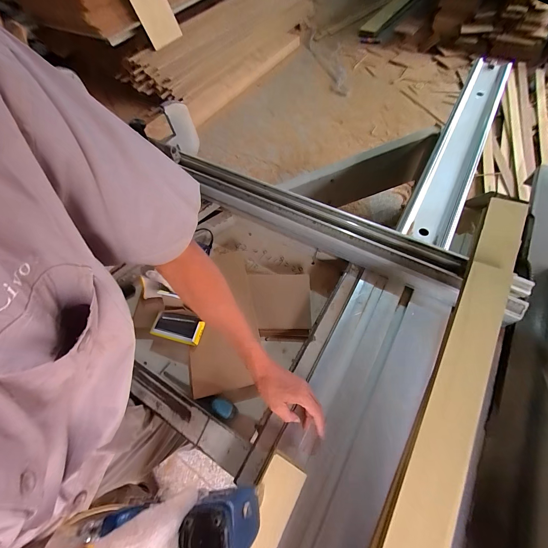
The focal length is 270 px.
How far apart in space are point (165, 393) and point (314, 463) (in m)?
0.338

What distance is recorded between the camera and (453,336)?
44.9 cm

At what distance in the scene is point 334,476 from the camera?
46.8 cm

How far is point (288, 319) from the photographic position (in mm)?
669

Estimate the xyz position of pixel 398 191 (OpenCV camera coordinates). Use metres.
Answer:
(0.889, -0.590, 1.907)

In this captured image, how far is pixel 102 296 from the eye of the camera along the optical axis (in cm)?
26.5

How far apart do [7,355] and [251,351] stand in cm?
31.9

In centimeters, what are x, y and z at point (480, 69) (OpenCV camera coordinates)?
(96.8, -95.7, 124.6)

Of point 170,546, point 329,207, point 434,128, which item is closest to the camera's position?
point 170,546

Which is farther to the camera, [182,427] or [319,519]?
[182,427]

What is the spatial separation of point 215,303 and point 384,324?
396 millimetres

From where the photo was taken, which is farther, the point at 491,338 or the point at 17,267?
the point at 491,338

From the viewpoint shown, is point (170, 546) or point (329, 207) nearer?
point (170, 546)

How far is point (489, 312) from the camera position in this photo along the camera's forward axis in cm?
45.3

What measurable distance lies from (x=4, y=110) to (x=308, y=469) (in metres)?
0.596

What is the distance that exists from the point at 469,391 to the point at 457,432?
0.067 m

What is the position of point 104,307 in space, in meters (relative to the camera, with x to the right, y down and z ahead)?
(-0.176, 0.035, 0.276)

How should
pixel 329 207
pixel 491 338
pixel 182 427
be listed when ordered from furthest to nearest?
1. pixel 329 207
2. pixel 182 427
3. pixel 491 338

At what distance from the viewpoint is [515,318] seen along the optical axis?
538 mm

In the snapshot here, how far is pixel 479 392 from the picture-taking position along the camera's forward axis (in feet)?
1.350

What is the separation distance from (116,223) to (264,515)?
0.489 metres

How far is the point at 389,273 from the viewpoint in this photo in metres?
0.650

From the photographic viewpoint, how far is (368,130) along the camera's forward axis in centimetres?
224.4
